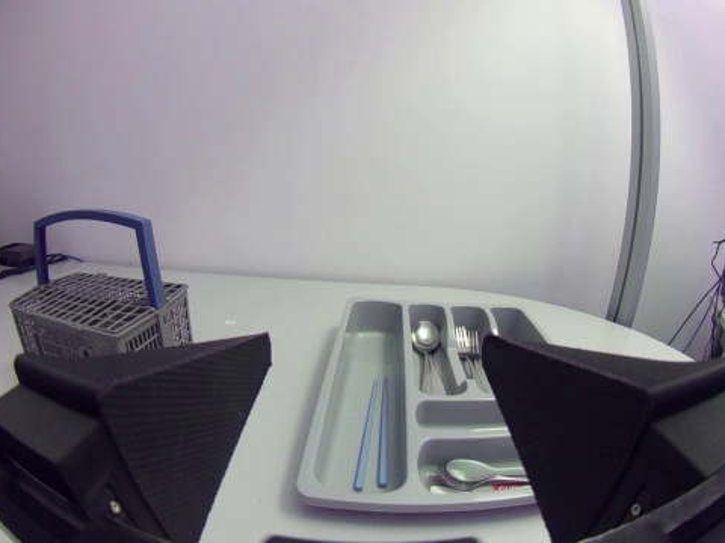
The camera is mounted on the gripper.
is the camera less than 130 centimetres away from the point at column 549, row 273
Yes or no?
yes
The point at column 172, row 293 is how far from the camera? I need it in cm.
I'd estimate 34.2 centimetres.
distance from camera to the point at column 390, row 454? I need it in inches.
Close to 11.4 inches.
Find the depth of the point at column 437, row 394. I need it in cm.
Around 38.6 centimetres.
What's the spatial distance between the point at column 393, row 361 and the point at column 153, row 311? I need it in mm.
314 millimetres or so.
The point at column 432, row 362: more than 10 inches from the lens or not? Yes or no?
yes
